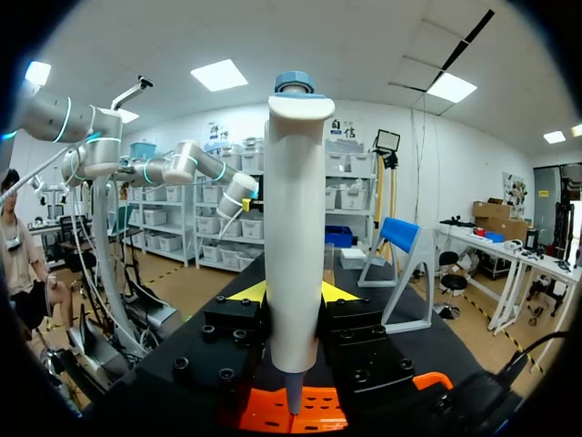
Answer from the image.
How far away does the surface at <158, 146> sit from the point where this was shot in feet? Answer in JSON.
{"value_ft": 10.1}

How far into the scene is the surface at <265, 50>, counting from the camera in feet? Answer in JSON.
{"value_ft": 4.9}

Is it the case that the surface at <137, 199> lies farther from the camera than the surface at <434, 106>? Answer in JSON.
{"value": true}

